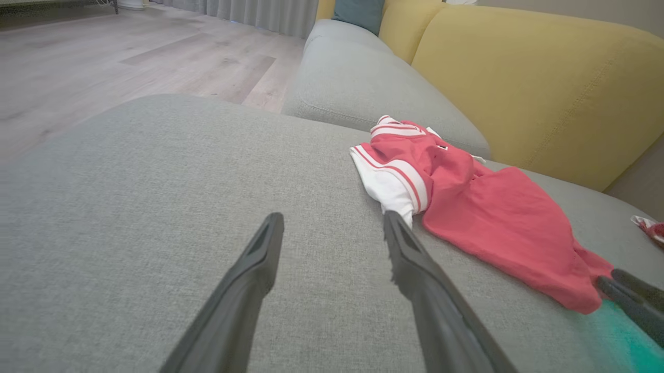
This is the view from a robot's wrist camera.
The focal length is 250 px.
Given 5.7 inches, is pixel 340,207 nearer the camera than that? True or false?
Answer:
False
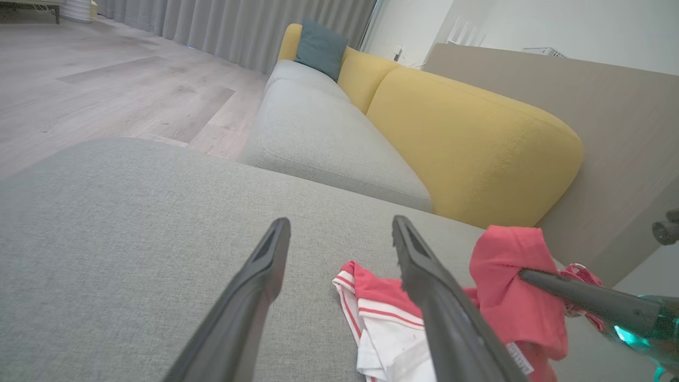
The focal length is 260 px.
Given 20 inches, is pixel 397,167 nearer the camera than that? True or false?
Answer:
False
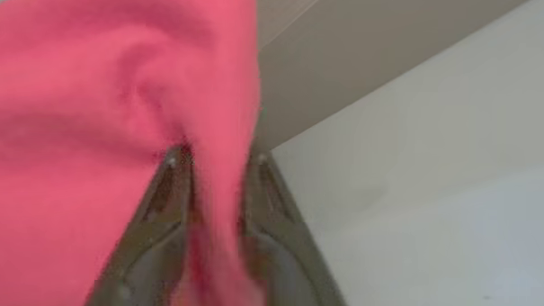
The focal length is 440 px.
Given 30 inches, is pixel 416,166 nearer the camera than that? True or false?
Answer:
True
